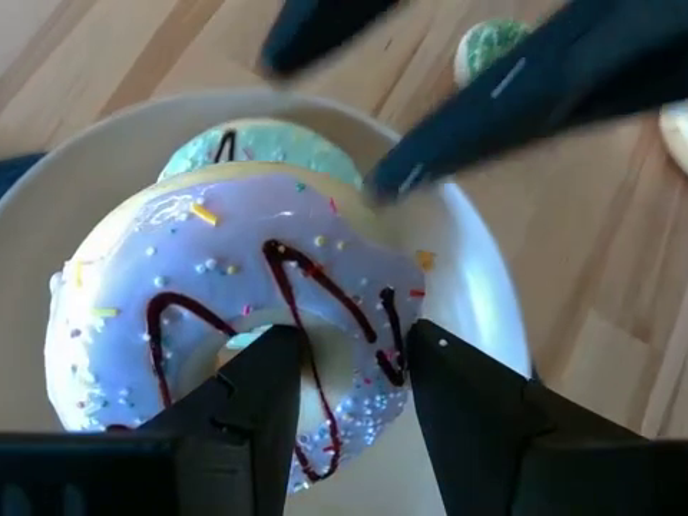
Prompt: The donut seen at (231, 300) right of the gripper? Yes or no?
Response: No

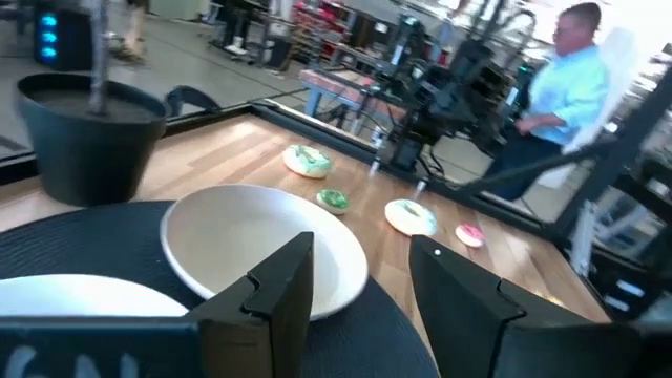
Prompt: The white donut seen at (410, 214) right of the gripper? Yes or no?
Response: Yes

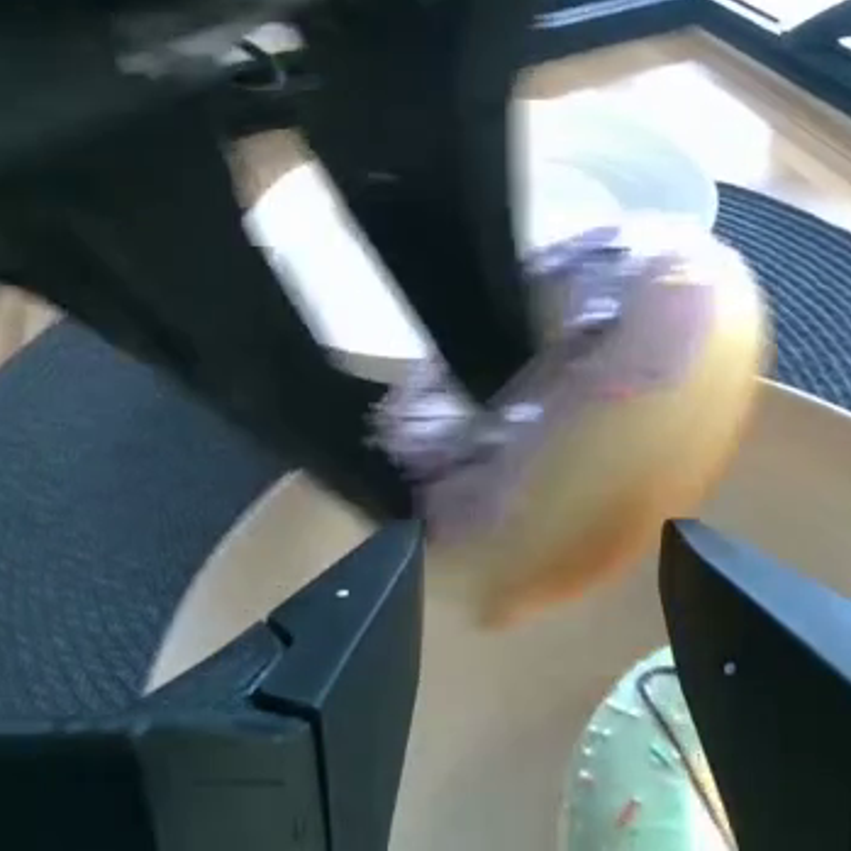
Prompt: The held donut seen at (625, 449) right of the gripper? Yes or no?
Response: Yes

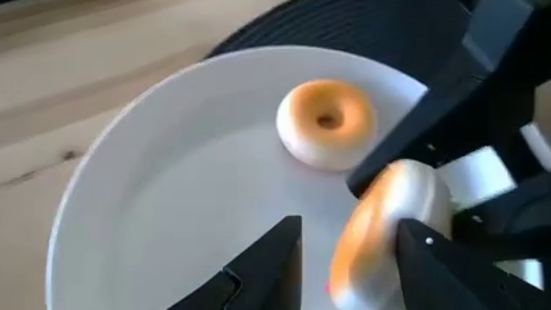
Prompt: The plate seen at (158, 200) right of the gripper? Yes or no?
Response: No

